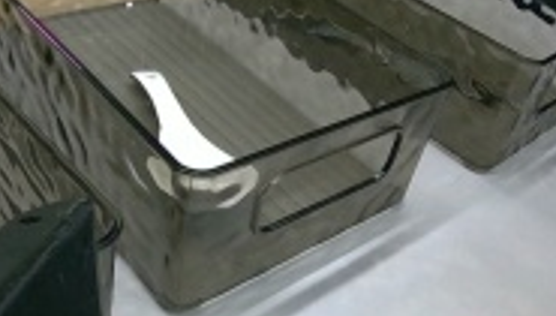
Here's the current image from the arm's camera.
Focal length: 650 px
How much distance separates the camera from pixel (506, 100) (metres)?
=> 0.352 m.
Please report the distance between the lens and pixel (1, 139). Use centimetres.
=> 24.7 cm.
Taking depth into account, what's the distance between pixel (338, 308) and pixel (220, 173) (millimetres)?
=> 96 mm.
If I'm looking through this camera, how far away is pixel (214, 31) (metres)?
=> 0.439 m.
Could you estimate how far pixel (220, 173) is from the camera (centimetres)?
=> 22.3 cm.
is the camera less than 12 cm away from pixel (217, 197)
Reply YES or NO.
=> NO.
